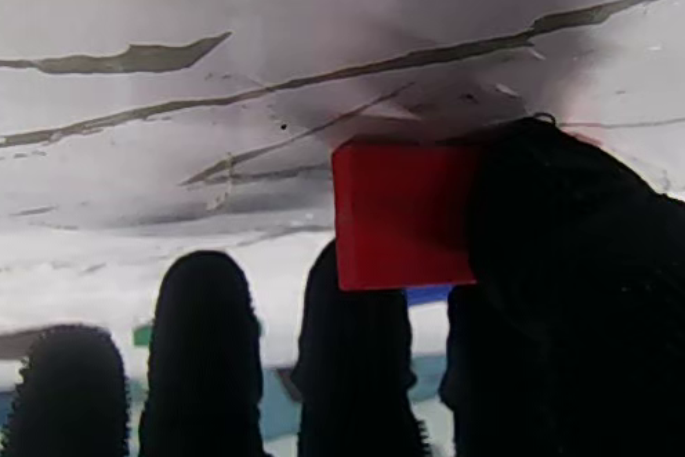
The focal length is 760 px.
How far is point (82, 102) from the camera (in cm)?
8.2
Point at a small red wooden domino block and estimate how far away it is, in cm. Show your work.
Pixel: (399, 178)
Opposite edges: (404, 144), (404, 286)
Apparent size = 286 − 144 = 142 px
Actual size ≈ 1.7 cm
Depth = focal length × actual size ÷ apparent size = 760 × 1.7 ÷ 142 = 9.1 cm
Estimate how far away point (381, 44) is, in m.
0.08
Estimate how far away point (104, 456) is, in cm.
10.7
